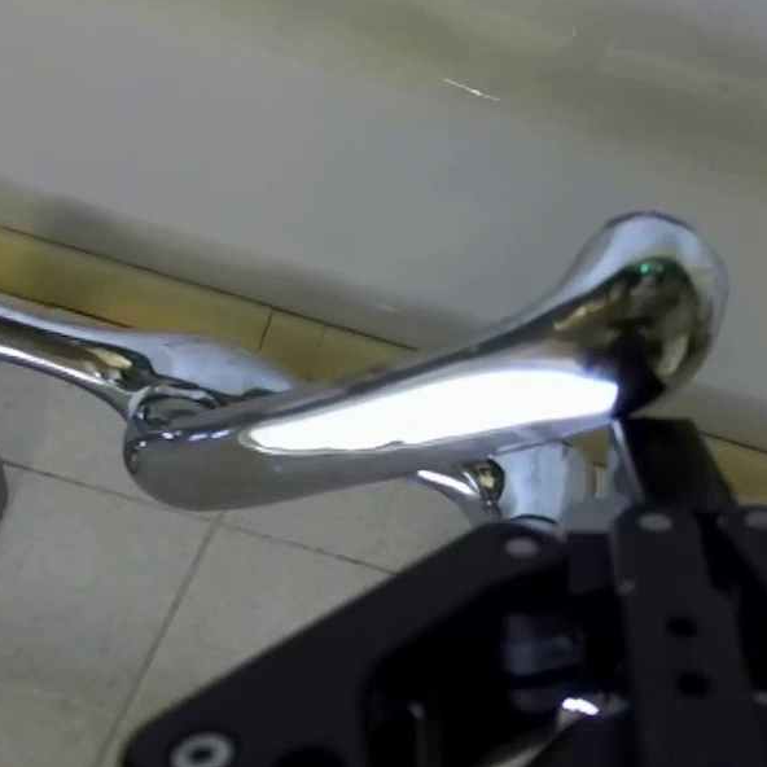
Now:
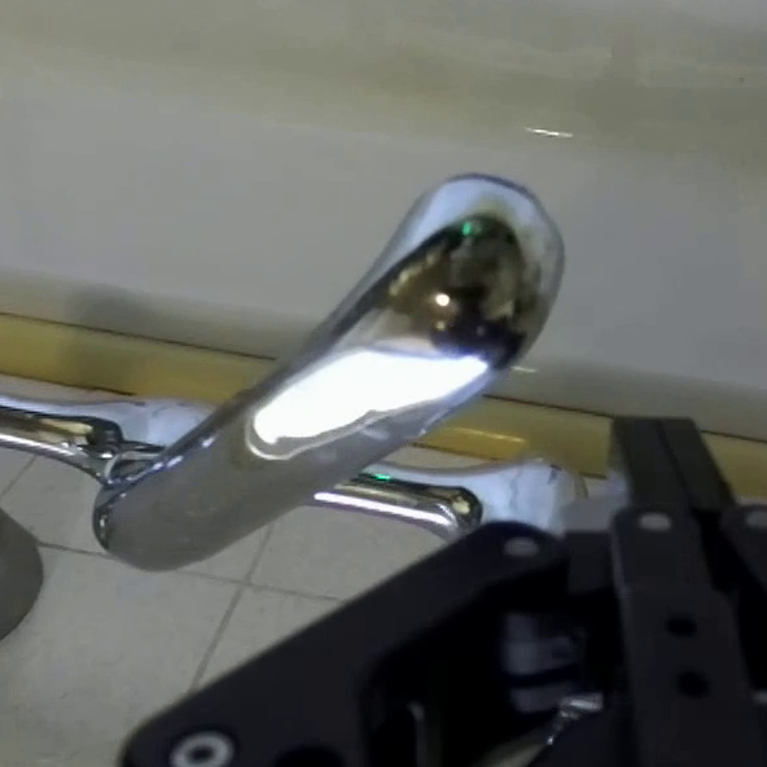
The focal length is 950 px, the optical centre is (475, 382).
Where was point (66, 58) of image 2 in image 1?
out of view
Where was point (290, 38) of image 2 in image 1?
out of view
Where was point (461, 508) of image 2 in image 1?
[486, 481]
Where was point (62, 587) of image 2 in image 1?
[29, 509]
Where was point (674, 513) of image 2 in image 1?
on the gripper
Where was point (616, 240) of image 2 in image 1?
[589, 224]
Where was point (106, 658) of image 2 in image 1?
[77, 585]
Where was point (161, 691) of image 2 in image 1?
[134, 622]
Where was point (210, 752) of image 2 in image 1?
on the gripper
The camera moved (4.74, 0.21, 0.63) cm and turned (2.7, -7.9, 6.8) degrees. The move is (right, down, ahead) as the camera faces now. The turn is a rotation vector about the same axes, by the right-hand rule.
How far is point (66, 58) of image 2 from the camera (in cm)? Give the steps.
Same point in image 1: out of view, so can't triangulate
Depth ≈ 54.5 cm
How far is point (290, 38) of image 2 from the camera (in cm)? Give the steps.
Same point in image 1: out of view, so can't triangulate
Depth ≈ 52.2 cm
